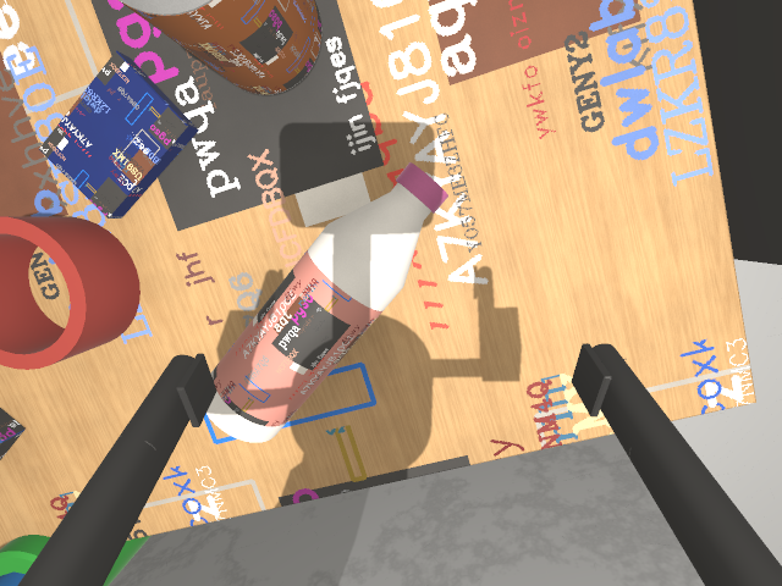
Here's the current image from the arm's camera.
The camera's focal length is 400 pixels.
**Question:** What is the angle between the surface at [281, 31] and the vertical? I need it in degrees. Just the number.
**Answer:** 0

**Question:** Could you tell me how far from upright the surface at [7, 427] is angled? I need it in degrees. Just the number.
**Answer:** 0

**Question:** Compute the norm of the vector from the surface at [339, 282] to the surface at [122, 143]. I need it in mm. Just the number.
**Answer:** 177

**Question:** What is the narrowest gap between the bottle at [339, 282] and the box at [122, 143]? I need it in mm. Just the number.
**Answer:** 111

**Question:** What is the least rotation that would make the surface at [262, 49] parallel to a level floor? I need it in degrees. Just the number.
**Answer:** 90

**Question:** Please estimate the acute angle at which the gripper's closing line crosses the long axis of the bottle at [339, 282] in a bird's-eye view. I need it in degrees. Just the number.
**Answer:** 49

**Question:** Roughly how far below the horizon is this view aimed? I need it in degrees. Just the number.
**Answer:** 79

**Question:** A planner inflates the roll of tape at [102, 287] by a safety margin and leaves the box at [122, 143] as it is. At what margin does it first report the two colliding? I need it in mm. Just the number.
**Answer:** 14

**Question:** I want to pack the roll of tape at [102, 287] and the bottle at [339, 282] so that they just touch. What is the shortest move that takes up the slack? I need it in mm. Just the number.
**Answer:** 77

